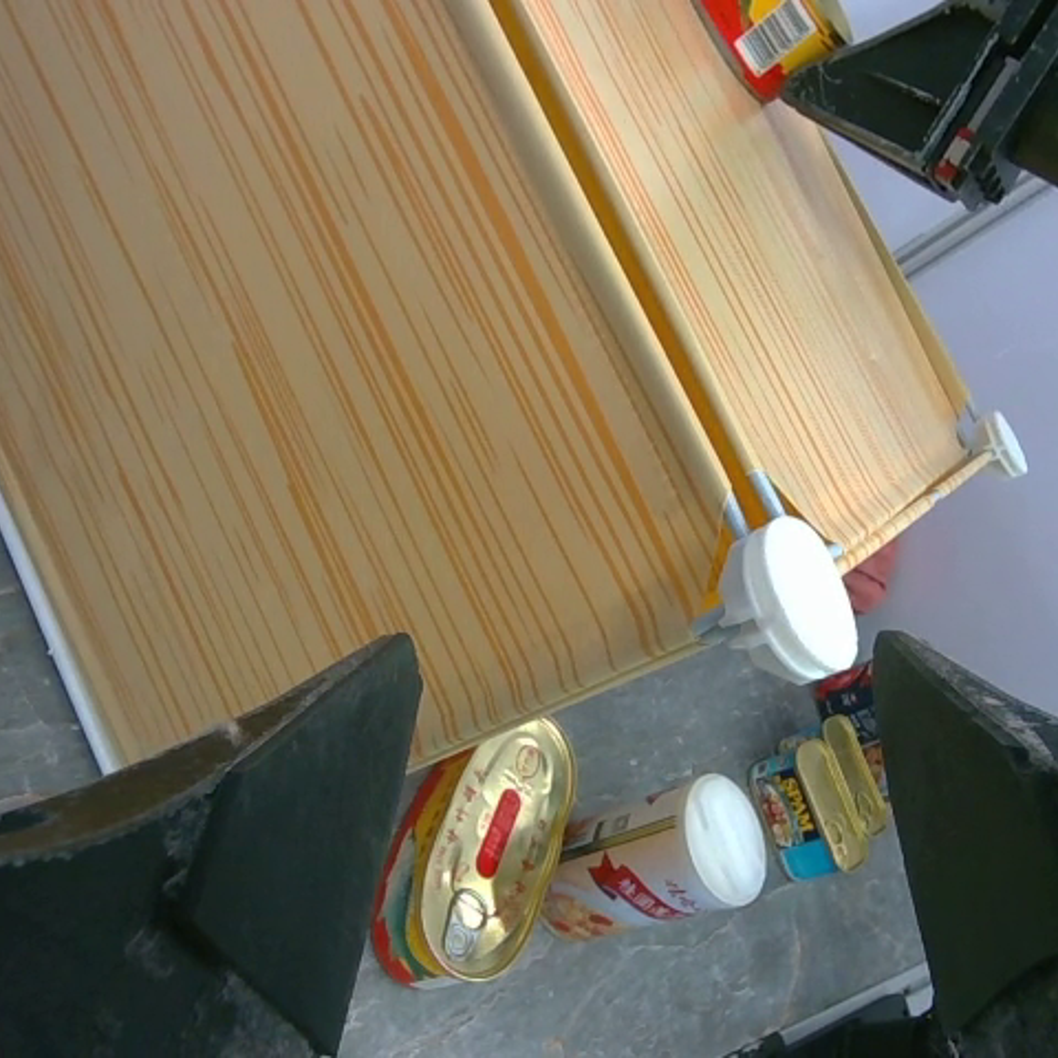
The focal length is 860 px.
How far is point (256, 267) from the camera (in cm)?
25.6
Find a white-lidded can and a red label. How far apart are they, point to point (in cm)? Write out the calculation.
White-lidded can: at (679, 854), depth ≈ 42.1 cm
Red label: at (618, 882), depth ≈ 44.4 cm
Difference in the image plane ≈ 3.9 cm
Depth difference = 44.4 − 42.1 = 2.3 cm
Total distance = √(difference in the image plane² + depth difference²) = √(3.9² + 2.3²) = 4.5 cm
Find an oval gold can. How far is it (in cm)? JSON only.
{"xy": [494, 854], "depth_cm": 43.0}
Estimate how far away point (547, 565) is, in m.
0.222
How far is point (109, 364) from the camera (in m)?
0.303
